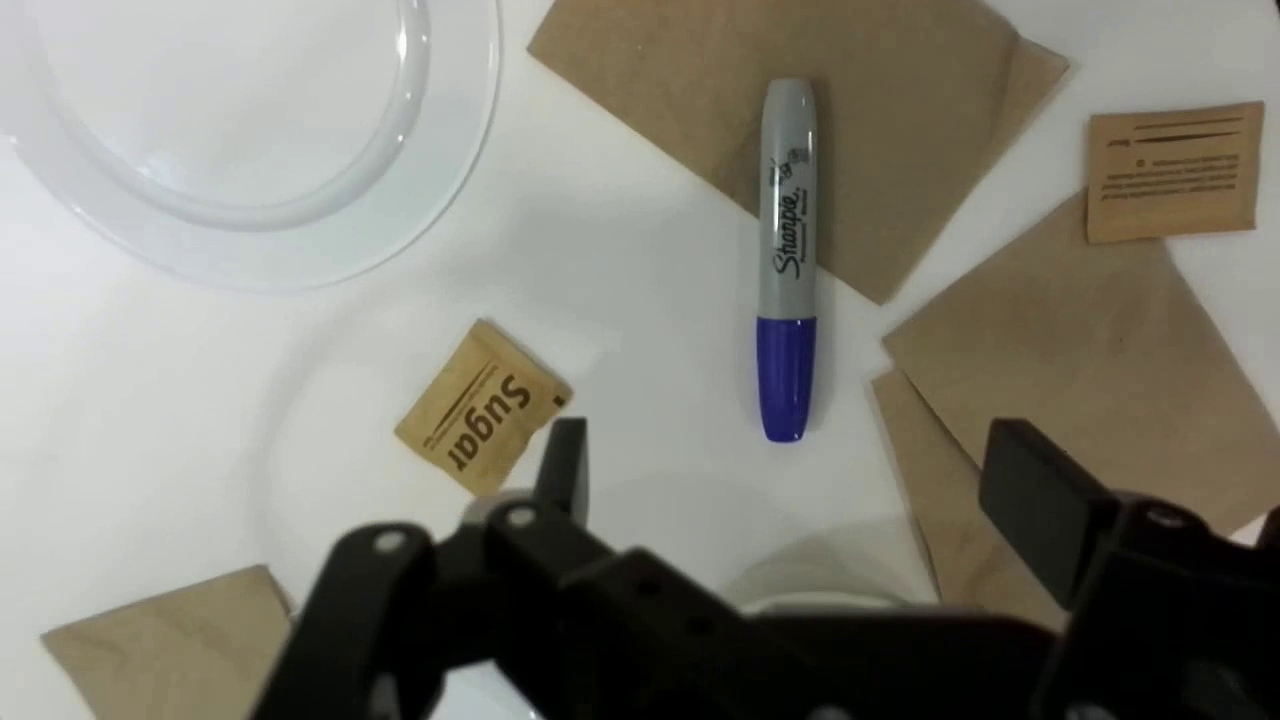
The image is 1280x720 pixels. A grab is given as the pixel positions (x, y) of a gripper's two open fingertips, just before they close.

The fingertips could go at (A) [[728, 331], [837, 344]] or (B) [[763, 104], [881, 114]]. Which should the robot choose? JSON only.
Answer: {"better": "A", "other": "off_balance"}

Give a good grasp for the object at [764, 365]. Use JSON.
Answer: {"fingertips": [[710, 311], [857, 335]]}

